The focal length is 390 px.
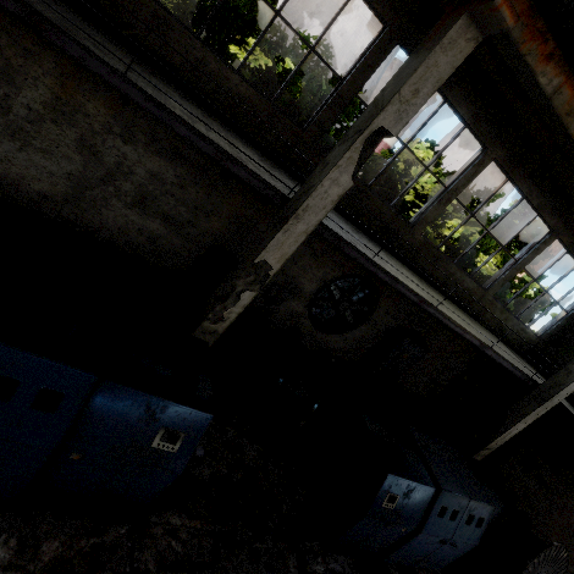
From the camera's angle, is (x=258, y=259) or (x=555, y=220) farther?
(x=555, y=220)

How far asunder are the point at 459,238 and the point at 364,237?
9504mm

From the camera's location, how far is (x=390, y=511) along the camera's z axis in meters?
7.11

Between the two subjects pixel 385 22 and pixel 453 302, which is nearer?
pixel 385 22

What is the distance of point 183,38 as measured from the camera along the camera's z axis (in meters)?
6.93

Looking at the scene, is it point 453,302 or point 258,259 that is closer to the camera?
point 258,259

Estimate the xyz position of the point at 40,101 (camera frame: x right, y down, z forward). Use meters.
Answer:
(-4.56, -3.44, 6.99)

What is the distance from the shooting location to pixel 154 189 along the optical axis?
27.6 feet

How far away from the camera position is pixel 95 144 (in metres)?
7.61

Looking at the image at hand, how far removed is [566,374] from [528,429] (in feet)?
13.9

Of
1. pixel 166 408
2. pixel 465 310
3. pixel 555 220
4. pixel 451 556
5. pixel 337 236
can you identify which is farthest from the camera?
pixel 465 310

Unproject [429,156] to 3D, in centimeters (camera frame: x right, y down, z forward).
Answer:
(639, -590, 1743)

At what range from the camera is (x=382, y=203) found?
9.93 m

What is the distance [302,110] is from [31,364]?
848 inches

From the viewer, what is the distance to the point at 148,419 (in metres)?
4.58

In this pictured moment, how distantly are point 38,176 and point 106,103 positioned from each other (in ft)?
6.83

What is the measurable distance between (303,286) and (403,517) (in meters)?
5.73

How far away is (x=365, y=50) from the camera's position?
7.83 m

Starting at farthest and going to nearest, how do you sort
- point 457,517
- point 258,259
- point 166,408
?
1. point 457,517
2. point 258,259
3. point 166,408

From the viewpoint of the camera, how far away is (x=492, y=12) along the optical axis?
4852mm

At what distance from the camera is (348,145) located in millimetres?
5818

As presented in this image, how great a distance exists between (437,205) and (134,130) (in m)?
7.63

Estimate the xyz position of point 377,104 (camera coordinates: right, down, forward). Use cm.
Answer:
(135, -273, 571)
